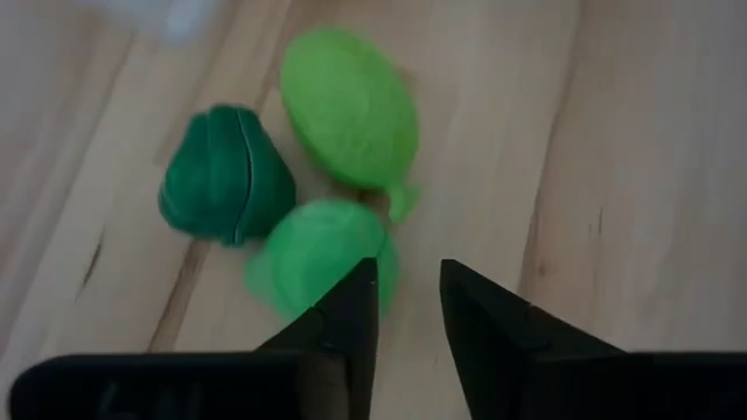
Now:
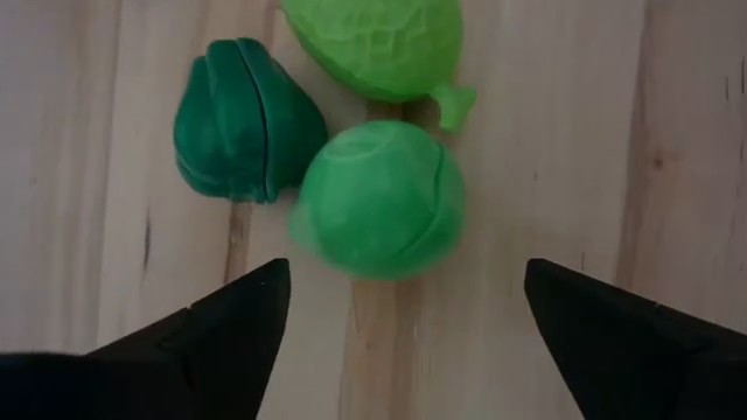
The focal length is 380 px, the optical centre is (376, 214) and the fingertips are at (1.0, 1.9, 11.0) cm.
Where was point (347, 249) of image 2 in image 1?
[298, 300]
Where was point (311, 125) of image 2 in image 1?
[285, 191]
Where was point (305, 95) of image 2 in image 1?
[284, 165]
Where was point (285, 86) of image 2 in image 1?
[271, 157]
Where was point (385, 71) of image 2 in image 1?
[355, 165]
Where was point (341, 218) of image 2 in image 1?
[296, 273]
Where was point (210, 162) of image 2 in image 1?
[192, 203]
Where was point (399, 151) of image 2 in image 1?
[353, 229]
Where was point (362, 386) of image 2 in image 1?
out of view
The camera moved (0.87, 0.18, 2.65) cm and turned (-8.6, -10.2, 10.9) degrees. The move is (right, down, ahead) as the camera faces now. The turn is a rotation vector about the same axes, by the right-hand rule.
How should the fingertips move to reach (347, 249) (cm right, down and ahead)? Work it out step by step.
Match in image 1: (298, 300)
Lens distortion: small
With the camera's turn undone = (298, 300) rotated by (8.6, 10.2, -10.9) degrees = (379, 247)
Parallax in x = 379 − 347 = 32 px
Pixels from centre = 379 − 376 = 3 px
Depth = (focal length × move right − pixels from centre × move ahead) ÷ parallax = (380 × 0.87 − 3 × 2.65) ÷ 32 = (330.6 − 7.95) ÷ 32 = 322.65 ÷ 32 = 10.1 cm
Right of the camera = (x − centre x) × depth ÷ focal length = (347 − 376) × 10.1 ÷ 380 = -0.8 cm
Down from the camera = (y − centre y) × depth ÷ focal length = (249 − 214) × 10.1 ÷ 380 = 0.9 cm
Offset = (right, down, depth) − fingertips = (-0.8, 0.9, 10.1) − (1.0, 1.9, 11.0) = (-1.8, -1.0, -0.9) cm
Between the fingers? maybe
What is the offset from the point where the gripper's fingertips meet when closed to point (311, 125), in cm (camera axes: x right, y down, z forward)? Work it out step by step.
Match in image 1: (285, 191)
Lens distortion: small
With the camera's turn undone = (285, 191) rotated by (8.6, 10.2, -10.9) degrees = (345, 146)
Parallax in x = 345 − 311 = 34 px
Pixels from centre = 345 − 376 = -31 px
Depth = (focal length × move right − pixels from centre × move ahead) ÷ parallax = (380 × 0.87 − (-31) × 2.65) ÷ 34 = (330.6 − (-82.15)) ÷ 34 = 412.75 ÷ 34 = 12.1 cm
Right of the camera = (x − centre x) × depth ÷ focal length = (311 − 376) × 12.1 ÷ 380 = -2.1 cm
Down from the camera = (y − centre y) × depth ÷ focal length = (125 − 214) × 12.1 ÷ 380 = -2.8 cm
Offset = (right, down, depth) − fingertips = (-2.1, -2.8, 12.1) − (1.0, 1.9, 11.0) = (-3.1, -4.7, 1.1) cm
Between the fingers? no
